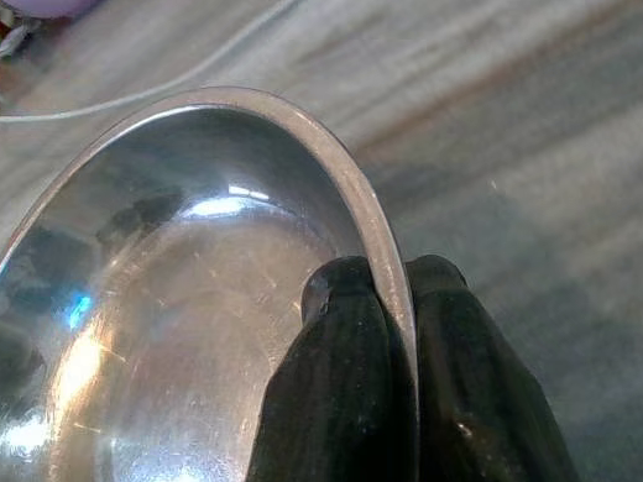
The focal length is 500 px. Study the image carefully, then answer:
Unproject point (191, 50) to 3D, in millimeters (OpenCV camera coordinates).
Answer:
(-65, -95, 254)

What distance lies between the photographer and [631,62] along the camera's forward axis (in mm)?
114

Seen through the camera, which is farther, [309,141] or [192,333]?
[192,333]

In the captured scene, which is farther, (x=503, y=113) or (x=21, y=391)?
(x=21, y=391)

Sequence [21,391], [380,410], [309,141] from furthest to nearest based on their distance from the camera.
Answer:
1. [21,391]
2. [309,141]
3. [380,410]

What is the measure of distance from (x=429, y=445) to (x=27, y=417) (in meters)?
0.152

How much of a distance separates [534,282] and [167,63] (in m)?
0.226

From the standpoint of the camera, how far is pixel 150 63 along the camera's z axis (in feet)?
0.901

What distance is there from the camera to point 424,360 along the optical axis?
0.218 feet

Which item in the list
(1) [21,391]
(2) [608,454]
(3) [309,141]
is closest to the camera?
(2) [608,454]

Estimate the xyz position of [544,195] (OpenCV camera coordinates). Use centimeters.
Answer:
(5.0, -1.0, 10.9)

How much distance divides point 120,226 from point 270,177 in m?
0.061

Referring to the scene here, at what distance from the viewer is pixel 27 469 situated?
15.9 centimetres

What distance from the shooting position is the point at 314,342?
69 mm

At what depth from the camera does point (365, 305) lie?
7.3 cm

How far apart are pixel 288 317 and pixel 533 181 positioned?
0.226 ft

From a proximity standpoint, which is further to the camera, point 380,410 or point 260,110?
point 260,110

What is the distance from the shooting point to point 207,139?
0.454ft

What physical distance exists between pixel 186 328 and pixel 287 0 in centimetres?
15.4

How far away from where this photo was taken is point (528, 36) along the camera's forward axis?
5.37 inches

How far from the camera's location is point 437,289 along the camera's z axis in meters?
0.080

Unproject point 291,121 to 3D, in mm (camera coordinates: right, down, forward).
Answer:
(-6, -26, 108)

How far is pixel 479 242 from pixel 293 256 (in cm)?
5.2
